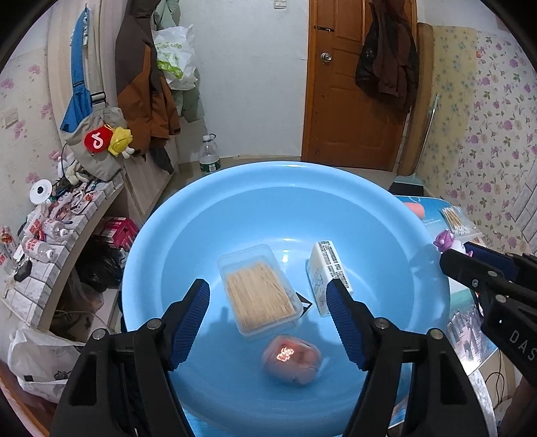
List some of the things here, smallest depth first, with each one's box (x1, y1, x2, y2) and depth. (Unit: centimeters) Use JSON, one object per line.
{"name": "pink cylindrical object", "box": [263, 335, 322, 385], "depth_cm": 12.5}
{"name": "blue plastic basin", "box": [123, 162, 449, 437], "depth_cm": 17.9}
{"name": "white small box", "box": [306, 241, 353, 317], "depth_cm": 18.1}
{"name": "pink cylindrical object", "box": [403, 202, 425, 220], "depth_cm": 29.1}
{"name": "clear plastic bottle", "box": [199, 133, 221, 173], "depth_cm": 139.4}

